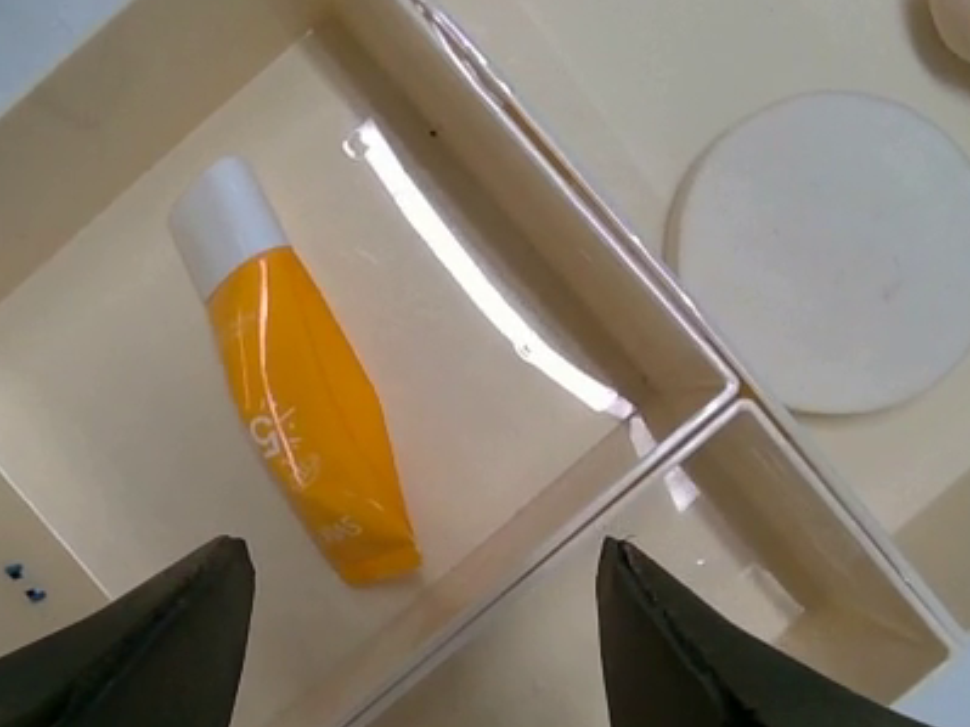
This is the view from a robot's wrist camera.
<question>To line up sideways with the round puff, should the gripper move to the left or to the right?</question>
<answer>Right.</answer>
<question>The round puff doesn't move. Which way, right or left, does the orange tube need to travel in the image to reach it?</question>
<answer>Right.</answer>
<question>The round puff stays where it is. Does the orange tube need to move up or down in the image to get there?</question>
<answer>Up.</answer>
